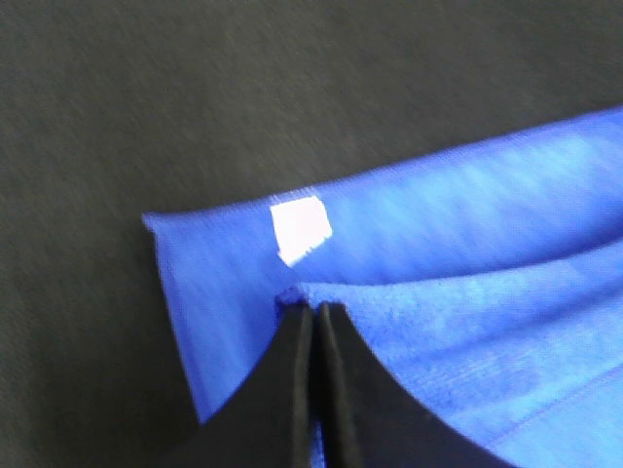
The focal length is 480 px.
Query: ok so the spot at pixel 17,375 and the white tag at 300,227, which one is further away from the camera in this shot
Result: white tag at 300,227
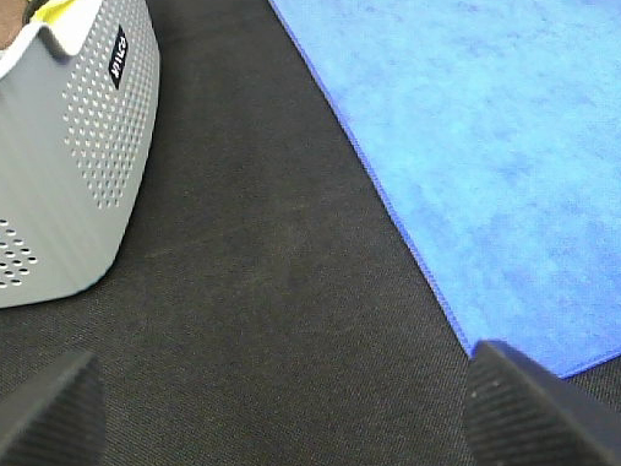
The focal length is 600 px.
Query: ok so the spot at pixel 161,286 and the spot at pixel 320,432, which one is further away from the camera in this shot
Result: spot at pixel 161,286
